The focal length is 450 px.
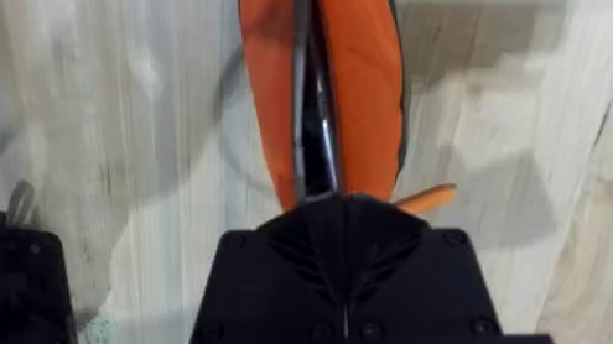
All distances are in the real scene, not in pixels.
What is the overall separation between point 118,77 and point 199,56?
60 millimetres

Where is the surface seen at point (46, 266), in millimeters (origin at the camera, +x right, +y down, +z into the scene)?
(-207, 76, 379)

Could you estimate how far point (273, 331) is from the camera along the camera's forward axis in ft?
0.36

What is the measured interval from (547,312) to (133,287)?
0.33 meters

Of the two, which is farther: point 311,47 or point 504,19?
point 504,19

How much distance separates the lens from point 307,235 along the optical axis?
0.15m

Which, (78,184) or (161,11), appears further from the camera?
(78,184)

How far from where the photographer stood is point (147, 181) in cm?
34.5

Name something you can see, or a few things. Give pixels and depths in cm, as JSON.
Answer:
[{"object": "dark slit", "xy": [310, 81], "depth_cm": 20.9}, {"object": "bag", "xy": [360, 81], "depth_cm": 21.4}]

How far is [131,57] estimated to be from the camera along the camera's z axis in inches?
12.23

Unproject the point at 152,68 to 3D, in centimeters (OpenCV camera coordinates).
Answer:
(-10.2, -6.9, 31.1)

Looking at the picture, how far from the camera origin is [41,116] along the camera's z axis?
0.34 m

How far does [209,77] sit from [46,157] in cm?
14.5

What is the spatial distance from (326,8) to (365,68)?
34 mm

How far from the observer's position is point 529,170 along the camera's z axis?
0.965 feet

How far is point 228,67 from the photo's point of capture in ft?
0.99

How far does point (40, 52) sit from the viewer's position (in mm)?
320

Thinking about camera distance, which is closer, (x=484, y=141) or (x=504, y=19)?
(x=504, y=19)
